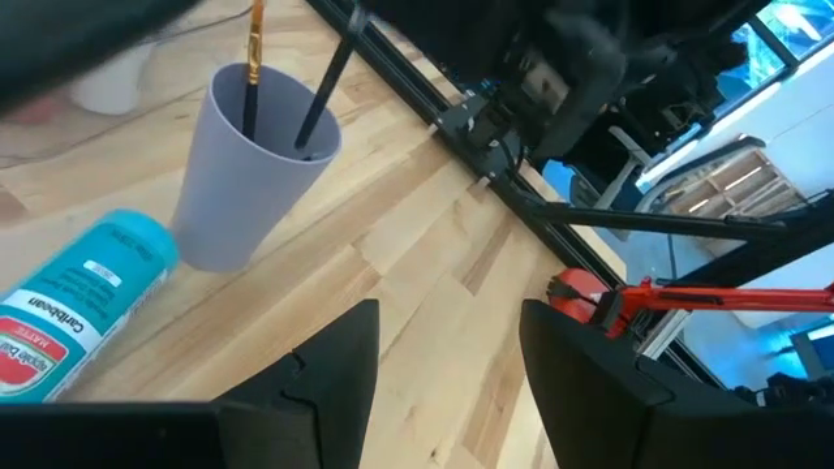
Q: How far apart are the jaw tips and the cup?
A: 161 mm
